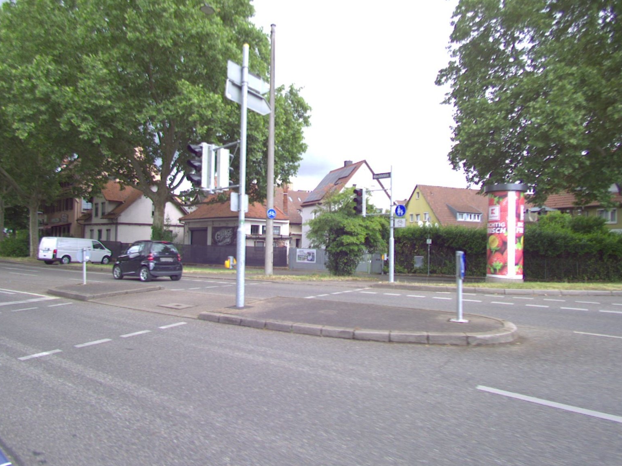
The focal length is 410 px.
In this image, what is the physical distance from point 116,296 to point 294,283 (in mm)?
6679

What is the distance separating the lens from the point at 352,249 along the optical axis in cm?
2097

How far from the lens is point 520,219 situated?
17152mm

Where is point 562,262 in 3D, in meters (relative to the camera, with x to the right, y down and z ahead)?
(17.35, 2.00, 28.99)

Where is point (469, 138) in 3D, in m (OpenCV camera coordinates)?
(7.49, -4.37, 19.52)

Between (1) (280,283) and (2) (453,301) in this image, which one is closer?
(2) (453,301)

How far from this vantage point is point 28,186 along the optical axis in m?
32.7

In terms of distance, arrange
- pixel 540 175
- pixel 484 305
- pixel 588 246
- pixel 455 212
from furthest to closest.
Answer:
pixel 455 212
pixel 588 246
pixel 540 175
pixel 484 305

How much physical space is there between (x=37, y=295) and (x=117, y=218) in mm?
27758

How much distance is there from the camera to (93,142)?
20775 mm

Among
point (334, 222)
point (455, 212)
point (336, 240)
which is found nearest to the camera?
point (334, 222)

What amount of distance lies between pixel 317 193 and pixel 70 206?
33.9m

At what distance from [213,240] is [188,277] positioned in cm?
2155

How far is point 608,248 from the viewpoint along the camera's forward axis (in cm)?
2796

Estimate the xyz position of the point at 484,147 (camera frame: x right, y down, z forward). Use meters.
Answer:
(8.75, -4.18, 20.92)

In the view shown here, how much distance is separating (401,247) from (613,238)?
47.5 feet

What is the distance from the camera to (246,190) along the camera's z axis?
789cm

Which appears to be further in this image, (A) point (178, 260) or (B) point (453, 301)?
(A) point (178, 260)

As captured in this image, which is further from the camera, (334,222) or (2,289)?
(334,222)

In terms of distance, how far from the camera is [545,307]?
9378mm

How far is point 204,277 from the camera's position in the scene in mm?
18369

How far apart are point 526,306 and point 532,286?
4215 mm

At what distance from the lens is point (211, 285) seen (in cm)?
1423
